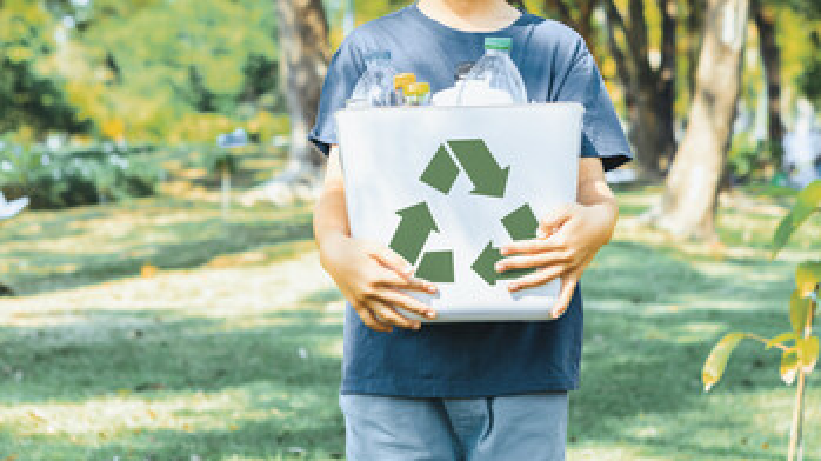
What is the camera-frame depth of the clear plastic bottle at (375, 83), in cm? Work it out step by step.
Opposite edges: (372, 52), (371, 107)
Actual size parallel to the image plane ~ 9.4 cm
Apparent size = sqrt((372 - 371)**2 + (107 - 52)**2) = 55 px
Focal length ~ 1190 px
Distance = focal length * actual size / apparent size = 1190 * 9.4 / 55 = 203.4 cm
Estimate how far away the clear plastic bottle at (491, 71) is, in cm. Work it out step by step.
Opposite edges: (456, 94), (527, 94)
Actual size parallel to the image plane ~ 11.4 cm
Apparent size = 527 - 456 = 71 px
Distance = focal length * actual size / apparent size = 1190 * 11.4 / 71 = 191.1 cm
